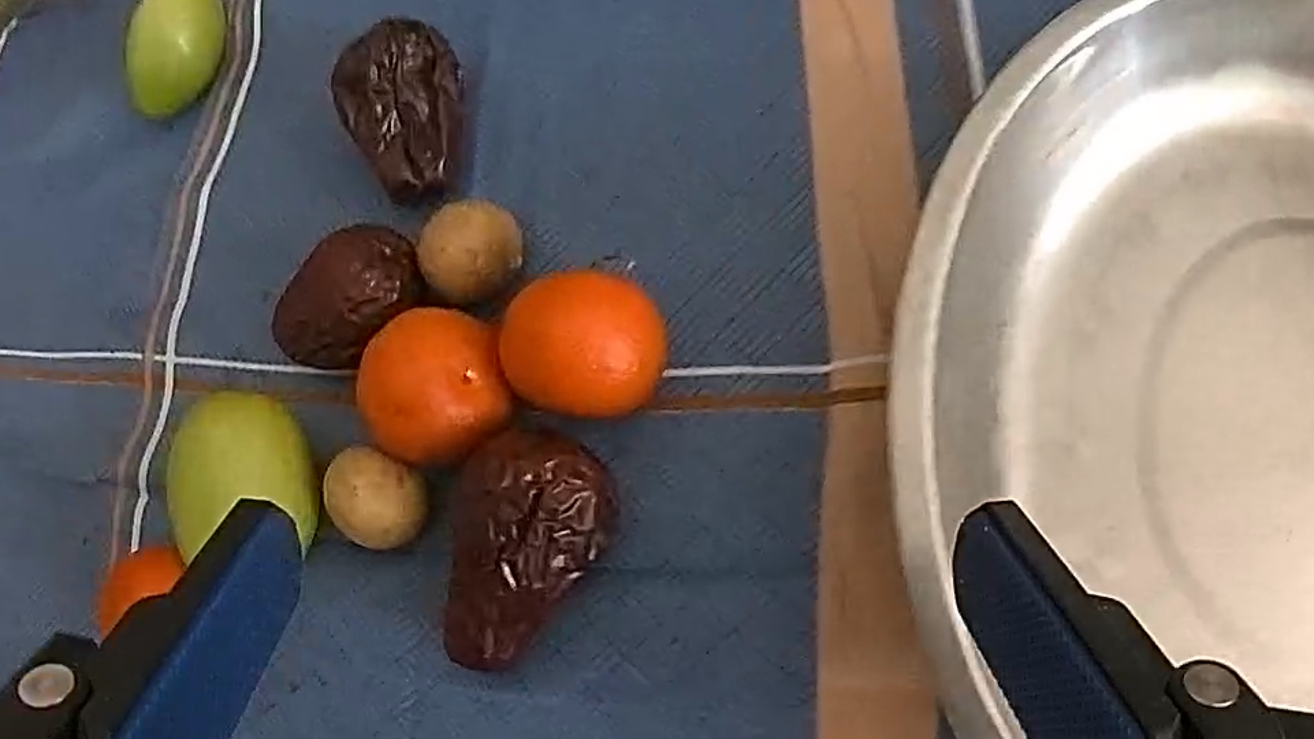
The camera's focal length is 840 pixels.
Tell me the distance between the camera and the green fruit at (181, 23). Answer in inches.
10.1

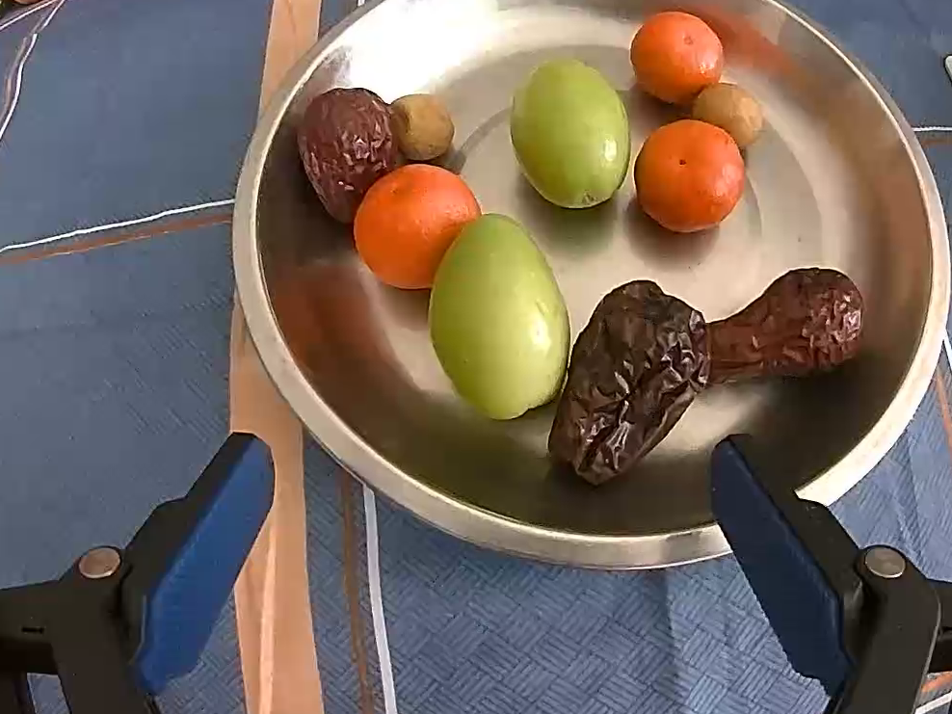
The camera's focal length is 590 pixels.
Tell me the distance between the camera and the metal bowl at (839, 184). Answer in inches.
7.5

